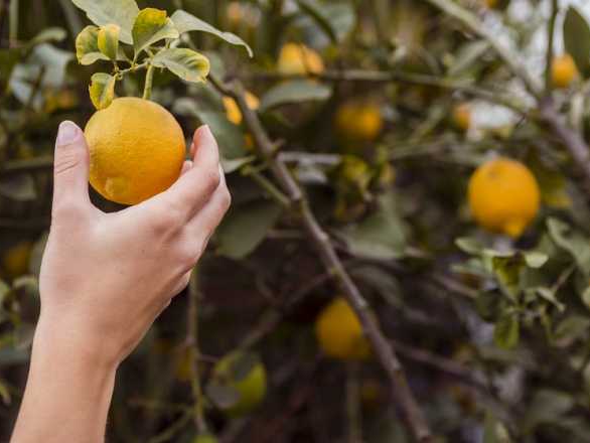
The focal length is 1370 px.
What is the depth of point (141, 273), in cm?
80.8
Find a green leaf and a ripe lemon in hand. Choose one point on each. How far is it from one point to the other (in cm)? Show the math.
Green leaf: pixel (202, 26), depth: about 83.5 cm
Ripe lemon in hand: pixel (134, 149), depth: about 84.7 cm
Offset across the image: about 8.6 cm
Depth offset = 84.7 - 83.5 = 1.2 cm
Straight-line distance = sqrt(offset across the image^2 + depth offset^2) = sqrt(8.6^2 + 1.2^2) = 8.7 cm
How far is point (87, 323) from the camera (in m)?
0.795
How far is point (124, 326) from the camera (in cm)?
80.9
